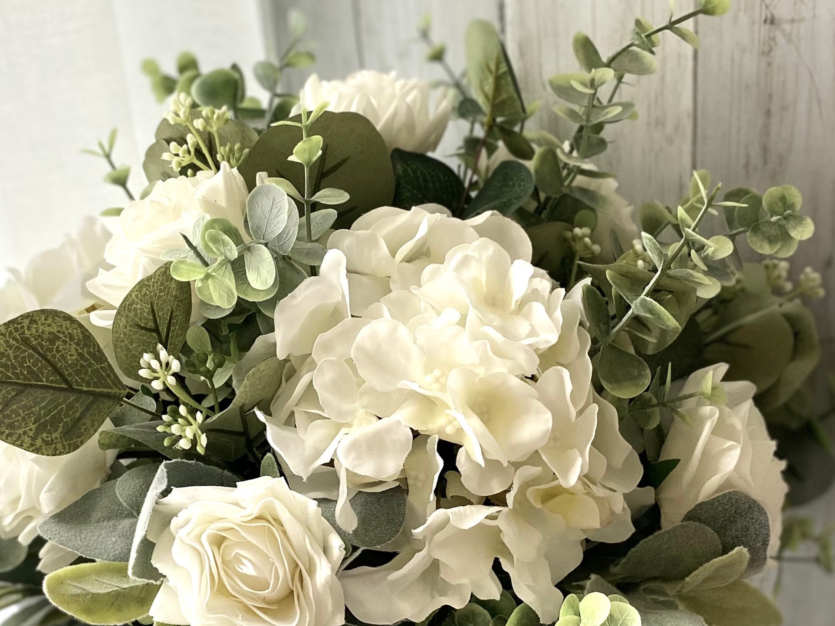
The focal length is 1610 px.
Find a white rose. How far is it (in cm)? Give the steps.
Location: (248, 567)
Endpoints: (154, 510), (339, 624)
Apparent span = sqrt((339 - 154)^2 + (624 - 510)^2) = 217 px
Actual span: about 7.3 cm
Depth = focal length * actual span / apparent span = 1610 * 7.3 / 217 = 54.2 cm
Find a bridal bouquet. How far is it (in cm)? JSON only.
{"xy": [375, 428], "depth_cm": 54.1}
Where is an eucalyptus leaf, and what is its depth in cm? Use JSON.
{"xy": [34, 382], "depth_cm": 57.6}
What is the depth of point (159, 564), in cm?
55.4
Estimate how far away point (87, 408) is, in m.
0.586
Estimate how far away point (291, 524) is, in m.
0.543
